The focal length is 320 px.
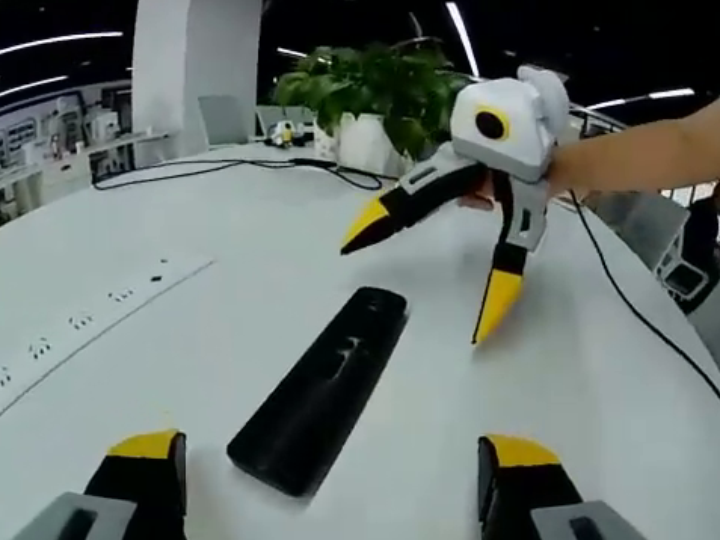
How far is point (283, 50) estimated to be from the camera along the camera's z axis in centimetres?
347.7

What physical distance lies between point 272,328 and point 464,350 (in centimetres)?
13.2

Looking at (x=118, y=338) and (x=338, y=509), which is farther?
(x=118, y=338)

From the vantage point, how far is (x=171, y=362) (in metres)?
0.165

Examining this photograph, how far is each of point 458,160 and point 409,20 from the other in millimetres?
2087

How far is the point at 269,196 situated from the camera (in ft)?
1.551

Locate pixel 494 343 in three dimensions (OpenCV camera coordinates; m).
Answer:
(0.099, 0.052, 0.214)

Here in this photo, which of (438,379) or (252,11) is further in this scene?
(252,11)

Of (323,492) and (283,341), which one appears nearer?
(323,492)

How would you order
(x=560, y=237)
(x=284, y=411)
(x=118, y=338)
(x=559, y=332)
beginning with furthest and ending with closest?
(x=560, y=237)
(x=559, y=332)
(x=118, y=338)
(x=284, y=411)

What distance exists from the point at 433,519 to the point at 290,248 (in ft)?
0.888

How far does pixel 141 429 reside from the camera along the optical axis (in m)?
0.121

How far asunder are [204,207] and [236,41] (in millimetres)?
3130

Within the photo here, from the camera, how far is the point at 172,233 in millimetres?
331

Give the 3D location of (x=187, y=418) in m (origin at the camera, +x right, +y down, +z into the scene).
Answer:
(-0.088, 0.077, 0.134)

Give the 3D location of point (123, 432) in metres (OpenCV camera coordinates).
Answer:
(-0.121, 0.084, 0.115)

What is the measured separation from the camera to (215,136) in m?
1.736

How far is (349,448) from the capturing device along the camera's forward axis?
5.33 inches

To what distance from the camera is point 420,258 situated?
324 mm

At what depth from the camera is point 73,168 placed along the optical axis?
1.514 m

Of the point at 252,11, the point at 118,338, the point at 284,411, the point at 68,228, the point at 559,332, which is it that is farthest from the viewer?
the point at 252,11

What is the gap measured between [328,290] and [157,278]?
155 millimetres

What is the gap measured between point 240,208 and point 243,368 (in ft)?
0.976
